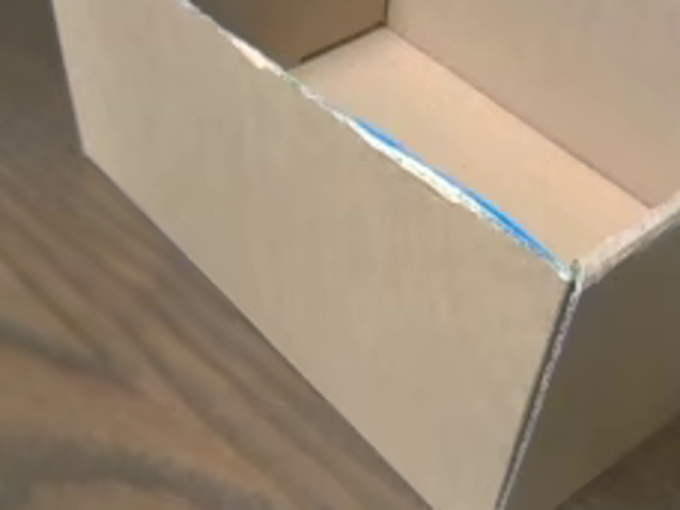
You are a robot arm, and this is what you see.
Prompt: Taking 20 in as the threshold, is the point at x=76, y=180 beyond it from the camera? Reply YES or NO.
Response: NO

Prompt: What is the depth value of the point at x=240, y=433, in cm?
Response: It's 25.1 cm away.

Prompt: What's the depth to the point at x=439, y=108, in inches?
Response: Close to 13.8 in.

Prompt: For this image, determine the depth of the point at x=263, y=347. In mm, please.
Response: 273 mm, roughly.

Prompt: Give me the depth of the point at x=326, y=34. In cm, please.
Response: The depth is 36.8 cm.

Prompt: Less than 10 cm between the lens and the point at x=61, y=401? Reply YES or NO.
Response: NO

